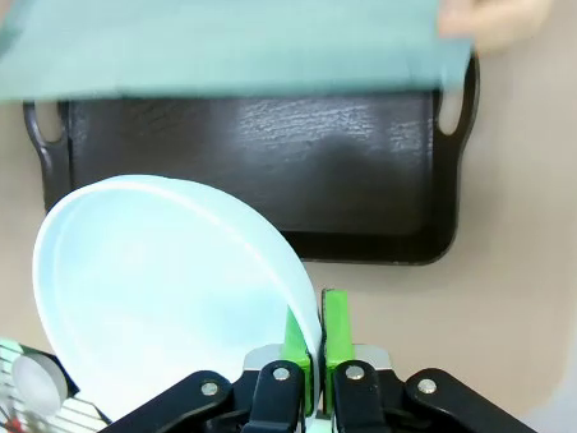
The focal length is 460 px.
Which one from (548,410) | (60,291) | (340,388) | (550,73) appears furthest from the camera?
(548,410)

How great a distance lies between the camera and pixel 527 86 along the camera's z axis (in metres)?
0.328

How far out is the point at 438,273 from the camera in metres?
0.376

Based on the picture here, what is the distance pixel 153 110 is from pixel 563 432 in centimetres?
157.7

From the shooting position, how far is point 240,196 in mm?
401

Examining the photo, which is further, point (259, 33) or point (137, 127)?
point (137, 127)

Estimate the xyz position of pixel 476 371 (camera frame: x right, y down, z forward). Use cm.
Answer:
(16.9, 14.2, 38.3)

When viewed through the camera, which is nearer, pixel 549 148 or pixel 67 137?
pixel 549 148

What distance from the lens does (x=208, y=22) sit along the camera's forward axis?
337 millimetres

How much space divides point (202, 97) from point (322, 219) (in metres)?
0.148

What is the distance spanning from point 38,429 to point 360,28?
91.8cm

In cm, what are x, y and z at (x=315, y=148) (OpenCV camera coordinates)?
(2.2, -5.5, 37.7)

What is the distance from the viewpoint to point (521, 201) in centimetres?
34.7

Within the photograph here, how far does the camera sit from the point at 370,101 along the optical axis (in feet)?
1.177

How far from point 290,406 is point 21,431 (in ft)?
3.042

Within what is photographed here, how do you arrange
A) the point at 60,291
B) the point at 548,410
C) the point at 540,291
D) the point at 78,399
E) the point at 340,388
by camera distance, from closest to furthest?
the point at 340,388
the point at 60,291
the point at 540,291
the point at 78,399
the point at 548,410

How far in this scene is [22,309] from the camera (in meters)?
0.510

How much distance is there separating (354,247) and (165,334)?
226 millimetres

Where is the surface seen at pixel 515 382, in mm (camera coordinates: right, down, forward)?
(207, 157, 376)

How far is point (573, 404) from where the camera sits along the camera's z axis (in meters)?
1.225

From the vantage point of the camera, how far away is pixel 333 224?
1.267ft

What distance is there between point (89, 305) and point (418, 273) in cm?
28.1

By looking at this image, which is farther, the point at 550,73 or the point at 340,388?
the point at 550,73
